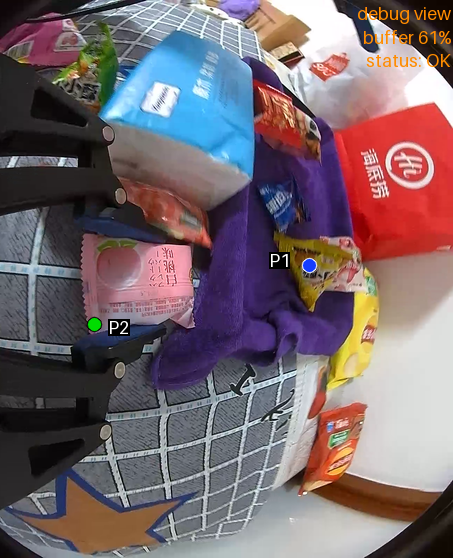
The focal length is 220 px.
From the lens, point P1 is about 17.4 cm away.
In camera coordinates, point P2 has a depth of 9.1 cm.
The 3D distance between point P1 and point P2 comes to 16.6 cm.
